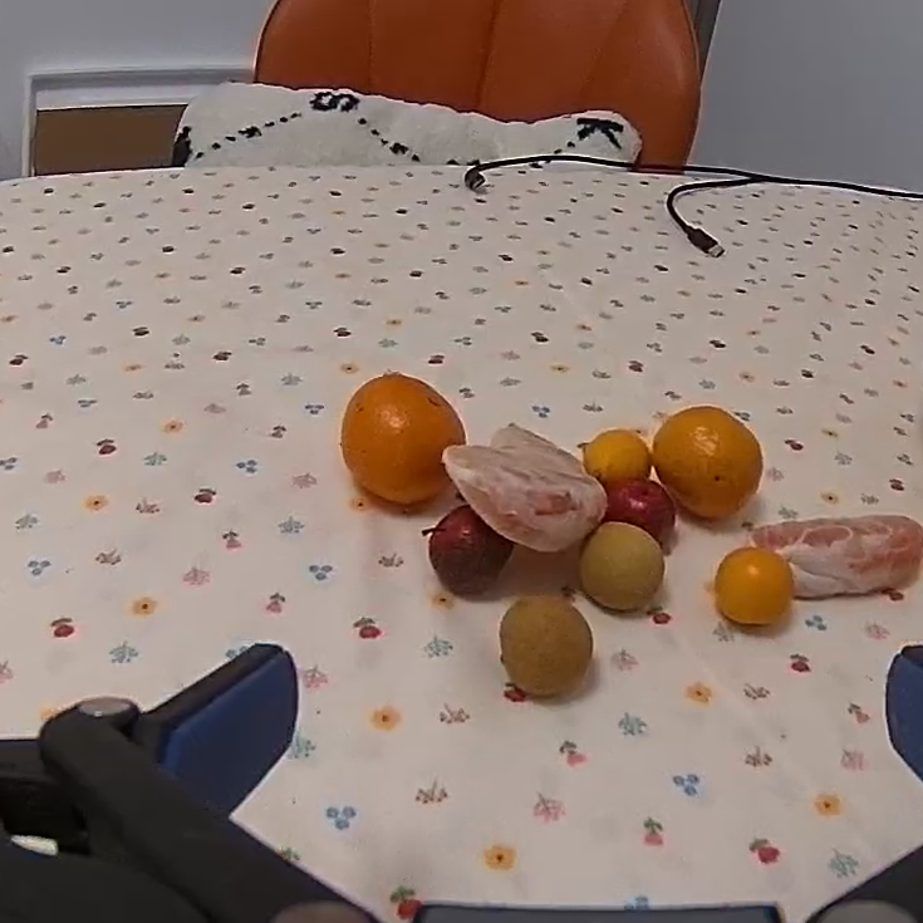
Would a leftward swipe starting at the round brownish-yellow fruit at (544, 634), as seen by the camera, head toward the small yellow round fruit at (754, 583)? No.
If a sheet slid horizontally across the camera's lens and covered the small yellow round fruit at (754, 583) before the round brownish-yellow fruit at (544, 634), which side did it come in from, right or left? Right.
